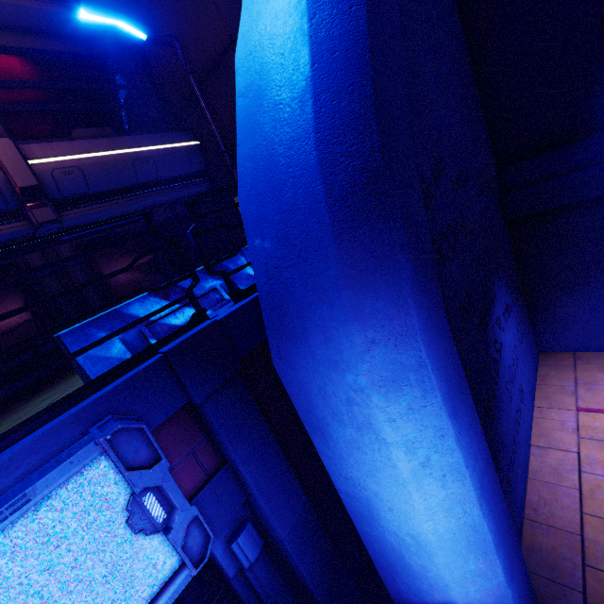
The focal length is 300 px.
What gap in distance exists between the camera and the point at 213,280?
166 inches

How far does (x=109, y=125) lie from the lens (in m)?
8.66

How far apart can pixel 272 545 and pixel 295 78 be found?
489cm

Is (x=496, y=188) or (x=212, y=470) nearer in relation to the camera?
(x=212, y=470)

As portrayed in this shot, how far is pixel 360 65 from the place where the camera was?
2045 millimetres

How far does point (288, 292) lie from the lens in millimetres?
2387

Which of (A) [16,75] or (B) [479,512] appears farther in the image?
(A) [16,75]

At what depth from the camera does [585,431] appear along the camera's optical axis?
524 centimetres

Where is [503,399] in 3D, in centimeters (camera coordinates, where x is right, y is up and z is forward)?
(302, -146, 453)

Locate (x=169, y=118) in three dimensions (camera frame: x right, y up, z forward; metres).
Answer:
(-4.10, 5.67, 9.33)

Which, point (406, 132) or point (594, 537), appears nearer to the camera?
point (406, 132)

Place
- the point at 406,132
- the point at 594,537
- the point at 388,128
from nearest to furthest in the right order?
the point at 388,128 → the point at 406,132 → the point at 594,537

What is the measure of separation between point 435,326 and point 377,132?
1.41m

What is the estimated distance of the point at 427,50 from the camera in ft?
13.2

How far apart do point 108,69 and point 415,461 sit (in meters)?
12.2

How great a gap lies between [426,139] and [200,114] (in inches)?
301

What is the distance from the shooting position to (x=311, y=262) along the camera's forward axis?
2.17 meters

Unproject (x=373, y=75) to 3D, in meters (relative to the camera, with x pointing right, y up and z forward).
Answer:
(0.48, 1.52, 2.04)

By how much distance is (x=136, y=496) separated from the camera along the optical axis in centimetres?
222

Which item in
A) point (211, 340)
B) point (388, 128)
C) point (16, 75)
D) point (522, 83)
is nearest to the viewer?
point (388, 128)

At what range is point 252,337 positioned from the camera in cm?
340

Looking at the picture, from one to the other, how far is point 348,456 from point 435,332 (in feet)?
4.31

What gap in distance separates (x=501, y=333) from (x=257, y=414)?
4.17 metres
